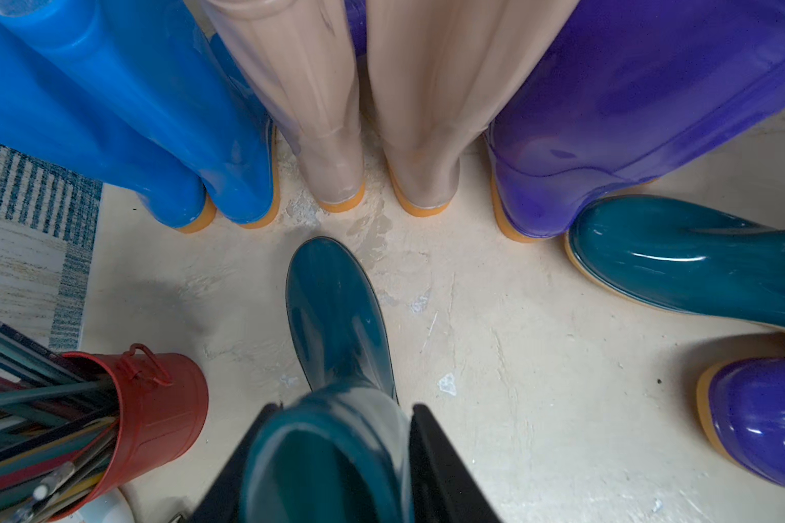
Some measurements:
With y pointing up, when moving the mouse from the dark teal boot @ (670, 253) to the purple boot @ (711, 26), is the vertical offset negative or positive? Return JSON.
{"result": "positive"}

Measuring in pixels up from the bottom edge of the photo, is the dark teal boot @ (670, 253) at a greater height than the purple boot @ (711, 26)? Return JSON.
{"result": "no"}

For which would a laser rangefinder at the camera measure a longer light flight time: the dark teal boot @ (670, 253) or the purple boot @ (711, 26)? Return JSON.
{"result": "the dark teal boot"}

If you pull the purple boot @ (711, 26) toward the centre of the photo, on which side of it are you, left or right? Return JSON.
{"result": "left"}

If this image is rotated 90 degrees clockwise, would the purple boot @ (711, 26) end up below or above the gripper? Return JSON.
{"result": "below"}

